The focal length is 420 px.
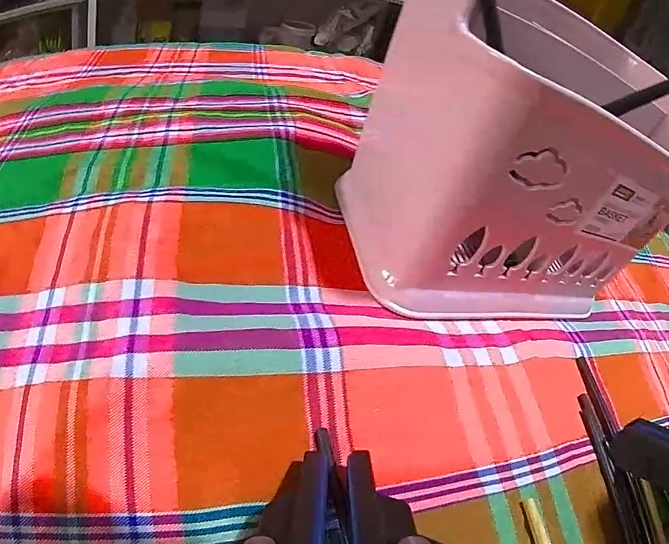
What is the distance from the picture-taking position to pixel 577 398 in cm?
16.5

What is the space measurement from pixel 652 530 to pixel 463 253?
0.501 feet

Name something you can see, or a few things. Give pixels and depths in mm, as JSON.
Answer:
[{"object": "black chopstick", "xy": [324, 444], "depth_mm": 122}, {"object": "plaid cloth", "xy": [104, 321], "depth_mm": 132}, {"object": "pink divided chopstick basket", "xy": [514, 176], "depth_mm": 133}]

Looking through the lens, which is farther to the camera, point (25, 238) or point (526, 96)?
point (25, 238)

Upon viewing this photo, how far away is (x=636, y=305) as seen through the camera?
237 millimetres

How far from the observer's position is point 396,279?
0.171 metres

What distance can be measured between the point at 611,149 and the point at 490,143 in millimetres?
49

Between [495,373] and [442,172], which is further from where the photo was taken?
[495,373]

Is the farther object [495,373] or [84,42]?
[84,42]

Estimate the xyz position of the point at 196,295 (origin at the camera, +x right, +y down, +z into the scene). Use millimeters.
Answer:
(-50, 7, 149)

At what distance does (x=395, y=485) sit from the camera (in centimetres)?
12.0

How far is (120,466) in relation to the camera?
10.1cm

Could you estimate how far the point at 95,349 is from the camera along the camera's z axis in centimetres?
12.4

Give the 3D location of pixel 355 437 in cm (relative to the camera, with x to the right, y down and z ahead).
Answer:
(0.7, 5.3, 12.8)

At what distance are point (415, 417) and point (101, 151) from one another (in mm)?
200

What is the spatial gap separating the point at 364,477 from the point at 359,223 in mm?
124

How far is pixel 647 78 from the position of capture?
174mm

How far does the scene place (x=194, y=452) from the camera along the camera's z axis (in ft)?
0.365
